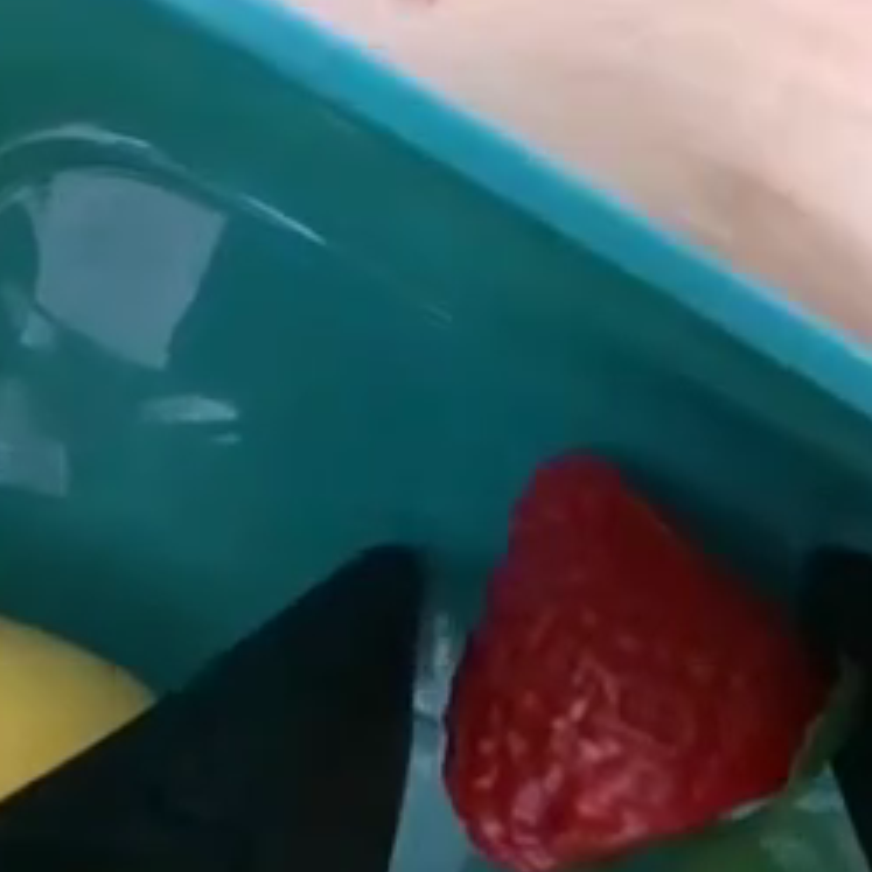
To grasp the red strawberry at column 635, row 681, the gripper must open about 0.03 meters.
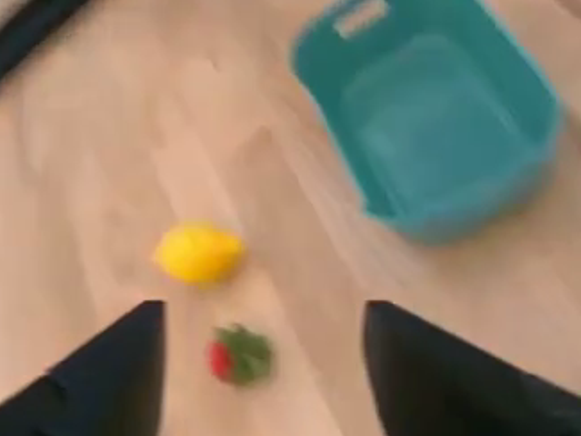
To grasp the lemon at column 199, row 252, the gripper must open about 0.05 meters.
